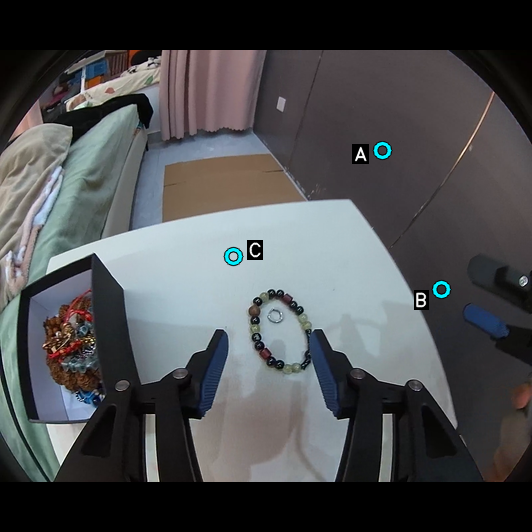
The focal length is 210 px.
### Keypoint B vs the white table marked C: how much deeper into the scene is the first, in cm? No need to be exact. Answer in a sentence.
The camera's distance to keypoint B is greater than its distance to the white table marked C by 22 centimetres.

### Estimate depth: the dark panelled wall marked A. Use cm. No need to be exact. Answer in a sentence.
The estimated depth of the dark panelled wall marked A from the camera is 47 centimetres.

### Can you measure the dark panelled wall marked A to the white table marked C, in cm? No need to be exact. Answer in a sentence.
The estimated distance from the white table marked C to the dark panelled wall marked A is 62 centimetres.

